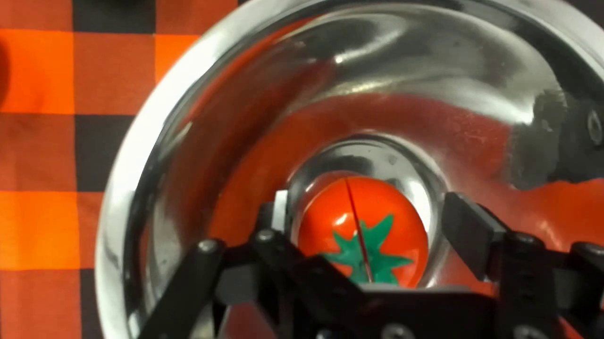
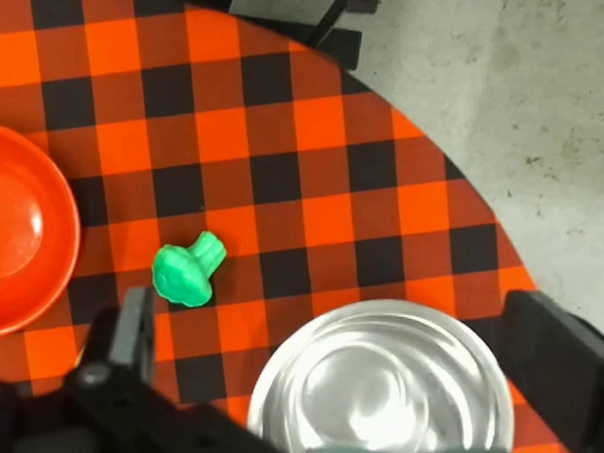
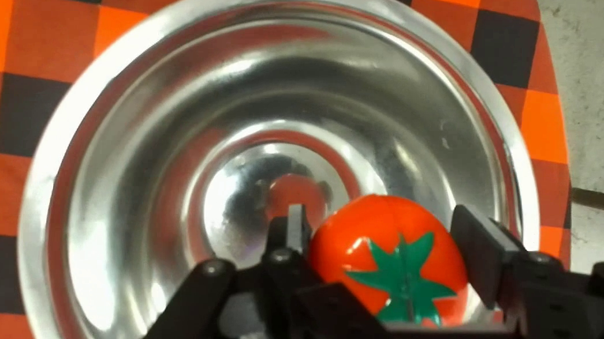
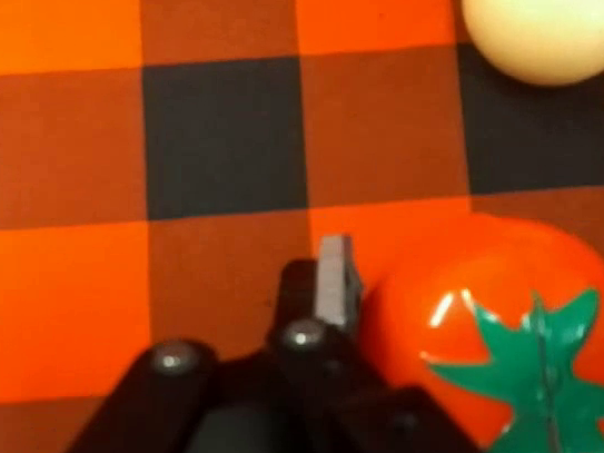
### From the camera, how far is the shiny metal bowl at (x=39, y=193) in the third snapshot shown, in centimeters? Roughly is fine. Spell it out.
Fifteen centimetres.

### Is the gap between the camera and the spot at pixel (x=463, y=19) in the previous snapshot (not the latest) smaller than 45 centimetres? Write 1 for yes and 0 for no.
1

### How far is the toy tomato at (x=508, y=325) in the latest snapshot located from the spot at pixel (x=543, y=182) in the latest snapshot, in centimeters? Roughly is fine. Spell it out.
Seven centimetres.

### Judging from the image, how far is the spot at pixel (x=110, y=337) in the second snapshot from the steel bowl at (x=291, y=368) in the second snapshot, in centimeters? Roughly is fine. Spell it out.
Thirty-six centimetres.

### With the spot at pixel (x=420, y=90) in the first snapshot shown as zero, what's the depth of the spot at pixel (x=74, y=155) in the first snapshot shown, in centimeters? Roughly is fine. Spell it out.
Two centimetres.

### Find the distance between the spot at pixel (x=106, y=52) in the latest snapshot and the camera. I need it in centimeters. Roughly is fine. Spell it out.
Twenty-one centimetres.

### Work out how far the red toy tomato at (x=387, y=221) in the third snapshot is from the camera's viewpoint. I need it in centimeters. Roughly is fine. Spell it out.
Fifteen centimetres.

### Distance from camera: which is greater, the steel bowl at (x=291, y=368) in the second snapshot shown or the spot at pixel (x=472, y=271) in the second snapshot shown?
The spot at pixel (x=472, y=271) in the second snapshot shown.

